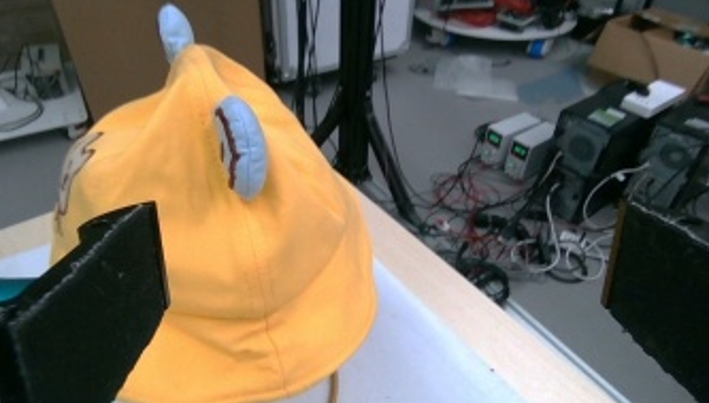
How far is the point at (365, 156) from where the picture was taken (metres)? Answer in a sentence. Looking through the camera, the point at (365, 156) is about 1.61 meters away.
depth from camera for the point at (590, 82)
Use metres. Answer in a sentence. The distance between the camera and the point at (590, 82) comes out to 2.40 meters.
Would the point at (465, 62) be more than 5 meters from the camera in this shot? no
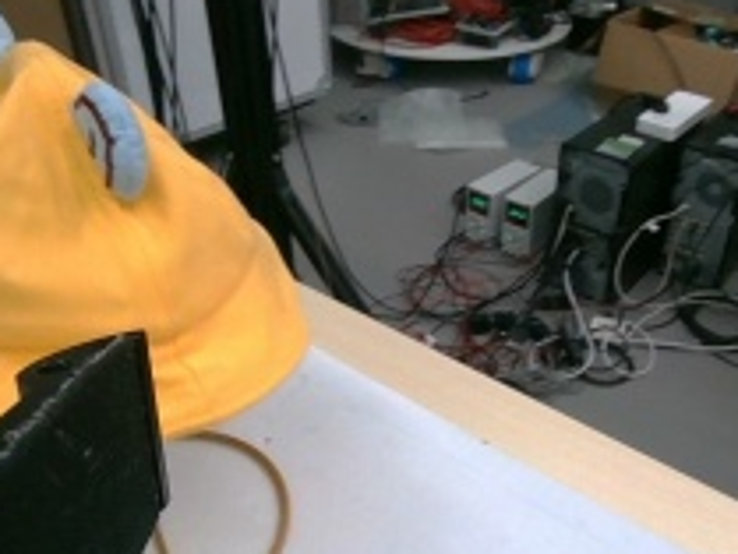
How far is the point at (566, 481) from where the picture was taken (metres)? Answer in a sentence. Looking through the camera, the point at (566, 481) is about 0.49 meters away.
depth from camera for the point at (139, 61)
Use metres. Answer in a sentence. The distance between the camera and the point at (139, 61) comes out to 2.05 meters.
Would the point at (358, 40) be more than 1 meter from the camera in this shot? yes
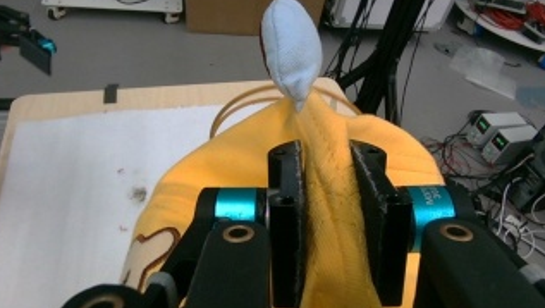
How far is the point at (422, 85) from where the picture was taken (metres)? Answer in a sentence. Looking through the camera, the point at (422, 85) is about 2.03 meters away.
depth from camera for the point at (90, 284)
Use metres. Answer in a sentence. The distance between the camera and the point at (90, 284) comes out to 0.43 meters.
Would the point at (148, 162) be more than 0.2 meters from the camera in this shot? yes
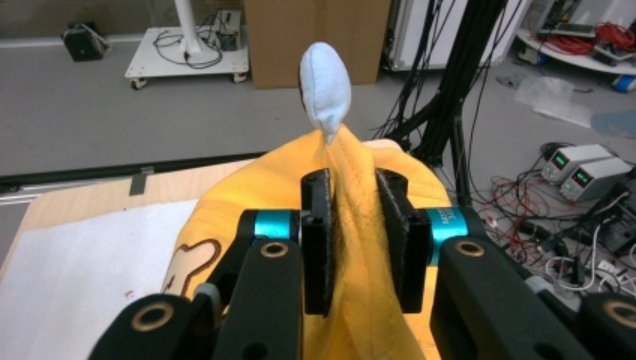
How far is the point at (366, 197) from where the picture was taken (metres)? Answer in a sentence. Looking through the camera, the point at (366, 197) is about 0.09 meters away.
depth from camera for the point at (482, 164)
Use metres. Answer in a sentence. The distance between the camera and the point at (482, 164) comes out to 1.54 meters.
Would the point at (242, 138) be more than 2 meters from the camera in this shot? no
